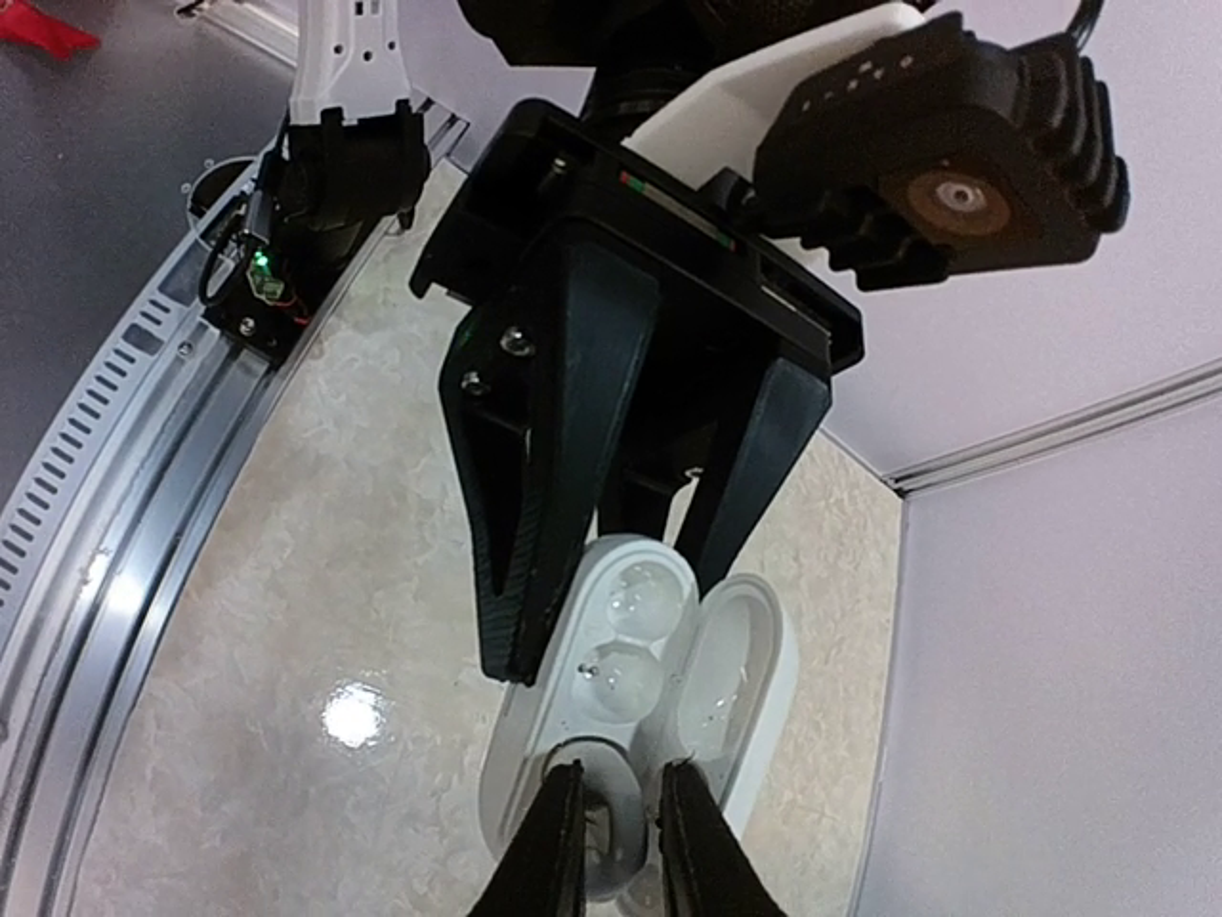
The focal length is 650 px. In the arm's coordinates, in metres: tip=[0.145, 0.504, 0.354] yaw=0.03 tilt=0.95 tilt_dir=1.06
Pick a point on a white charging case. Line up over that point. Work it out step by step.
White charging case: pixel (659, 677)
Where the gripper would land: (606, 789)
Error right in the picture ≈ 0.011 m
Error up in the picture ≈ 0.019 m
Picture right, in the arm's axes = (cos(yaw), sin(yaw)) = (cos(0.03), sin(0.03)) = (1.000, 0.030)
Picture up, in the arm's axes = (-sin(yaw), cos(yaw)) = (-0.030, 1.000)
Move = error right × picture right + error up × picture up = 0.011 × (1.000, 0.030) + 0.019 × (-0.030, 1.000) = (0.010, 0.019) m
New position = tip + move = (0.145, 0.504) + (0.010, 0.019) = (0.155, 0.523) m
Length of the move = √(0.010² + 0.019²) = 0.021 m
Already lined up (within 0.02 m)? 0.021 ≥ 0.02, so no
